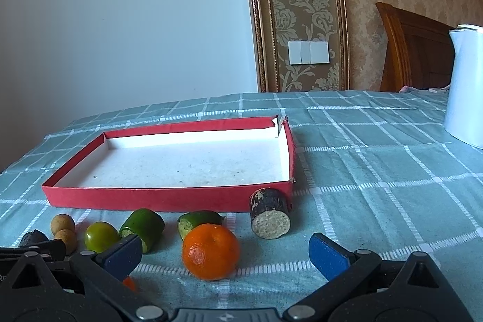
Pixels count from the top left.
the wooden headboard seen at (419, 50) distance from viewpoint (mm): 879
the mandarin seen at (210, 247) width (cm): 4
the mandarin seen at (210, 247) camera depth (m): 0.18
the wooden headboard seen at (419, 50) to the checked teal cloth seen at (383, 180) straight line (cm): 113
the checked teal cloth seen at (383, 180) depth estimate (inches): 11
